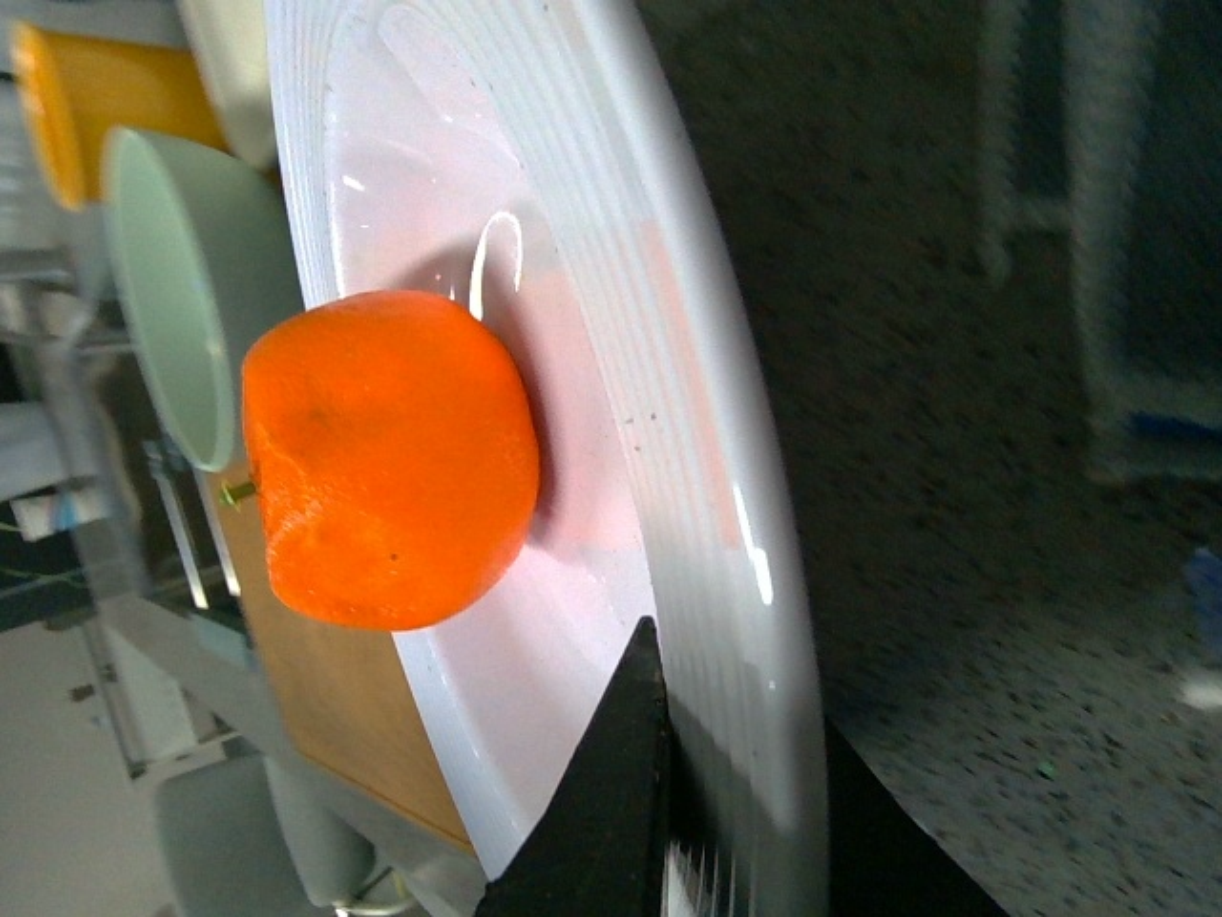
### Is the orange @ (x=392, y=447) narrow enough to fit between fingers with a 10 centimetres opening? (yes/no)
Yes

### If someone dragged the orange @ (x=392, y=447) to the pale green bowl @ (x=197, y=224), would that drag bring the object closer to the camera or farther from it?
Farther

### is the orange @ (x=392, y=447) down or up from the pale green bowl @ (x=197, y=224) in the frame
Down

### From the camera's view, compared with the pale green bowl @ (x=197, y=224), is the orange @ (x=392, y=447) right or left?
Right

